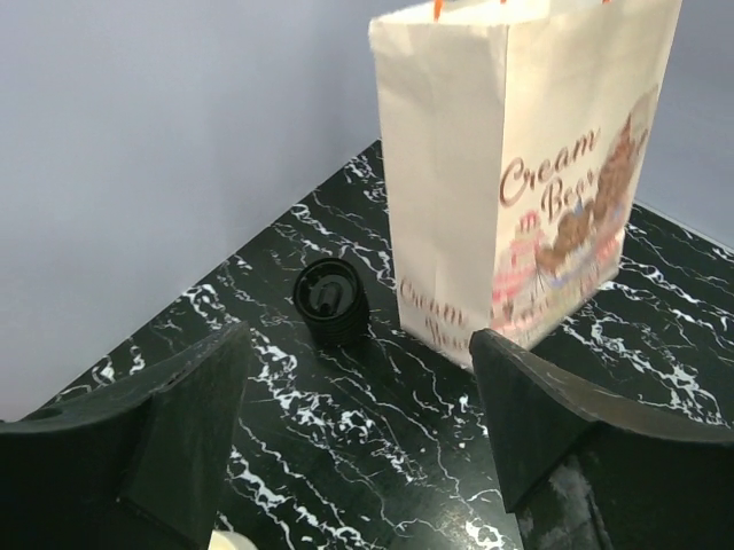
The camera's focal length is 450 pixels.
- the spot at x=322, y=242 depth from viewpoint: 72.1 cm.
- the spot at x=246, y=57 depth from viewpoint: 53.1 cm.
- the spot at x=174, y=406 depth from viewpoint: 9.0 cm.
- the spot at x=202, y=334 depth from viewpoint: 64.3 cm.
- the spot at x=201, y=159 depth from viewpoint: 56.6 cm.
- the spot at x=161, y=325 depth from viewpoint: 65.2 cm.
